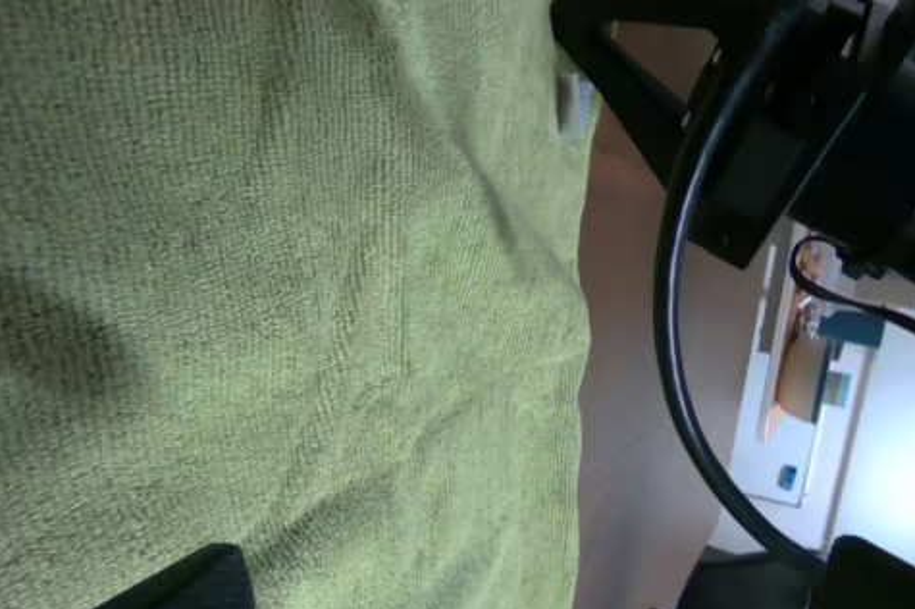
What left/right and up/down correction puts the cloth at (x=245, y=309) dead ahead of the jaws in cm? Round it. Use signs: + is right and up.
-6, 2
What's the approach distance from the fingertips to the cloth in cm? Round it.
6
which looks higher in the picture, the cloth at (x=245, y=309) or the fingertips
the cloth at (x=245, y=309)
